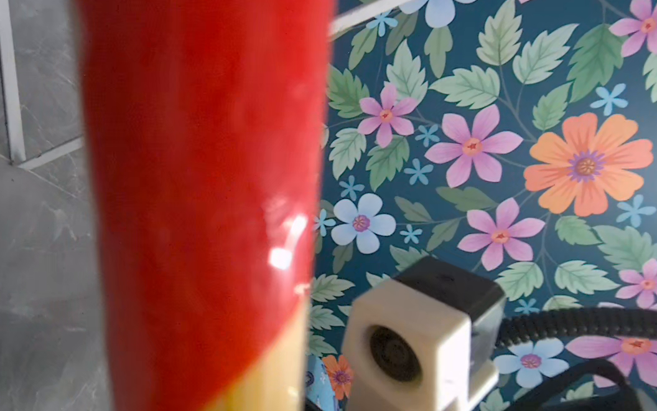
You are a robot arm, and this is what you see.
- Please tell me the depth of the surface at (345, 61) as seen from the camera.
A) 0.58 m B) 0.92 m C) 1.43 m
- A
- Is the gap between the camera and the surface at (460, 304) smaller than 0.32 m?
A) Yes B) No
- A
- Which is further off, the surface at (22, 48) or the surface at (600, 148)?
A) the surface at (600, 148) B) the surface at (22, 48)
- A
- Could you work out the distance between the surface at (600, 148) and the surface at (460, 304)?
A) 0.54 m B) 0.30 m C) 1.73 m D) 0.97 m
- A
